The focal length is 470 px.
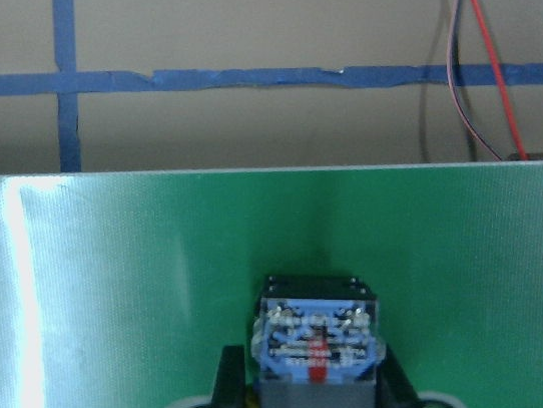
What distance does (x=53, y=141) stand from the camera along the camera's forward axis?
0.23 m

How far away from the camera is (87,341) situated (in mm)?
163

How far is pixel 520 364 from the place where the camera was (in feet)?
0.53

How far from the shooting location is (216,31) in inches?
8.61

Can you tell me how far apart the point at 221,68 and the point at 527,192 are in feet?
0.46

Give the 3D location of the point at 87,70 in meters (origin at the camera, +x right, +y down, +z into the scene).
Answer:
(-0.087, -0.063, 0.221)

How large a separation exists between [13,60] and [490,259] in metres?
0.22

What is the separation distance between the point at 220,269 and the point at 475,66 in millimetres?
155

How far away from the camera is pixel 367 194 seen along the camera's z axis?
156 mm

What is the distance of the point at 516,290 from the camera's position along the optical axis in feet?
0.52

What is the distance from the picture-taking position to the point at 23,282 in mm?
161

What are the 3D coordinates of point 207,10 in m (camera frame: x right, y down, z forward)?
(-0.030, -0.090, 0.218)

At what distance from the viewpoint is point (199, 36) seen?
21.9 centimetres

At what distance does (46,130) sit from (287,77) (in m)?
0.12

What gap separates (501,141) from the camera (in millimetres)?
223

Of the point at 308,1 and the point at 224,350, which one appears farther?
the point at 308,1

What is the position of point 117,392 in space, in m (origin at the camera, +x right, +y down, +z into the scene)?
(-0.054, 0.066, 0.164)

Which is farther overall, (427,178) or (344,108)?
(344,108)

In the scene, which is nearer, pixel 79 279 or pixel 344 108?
pixel 79 279

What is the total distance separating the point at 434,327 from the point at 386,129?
0.10 m

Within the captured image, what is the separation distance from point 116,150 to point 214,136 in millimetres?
48
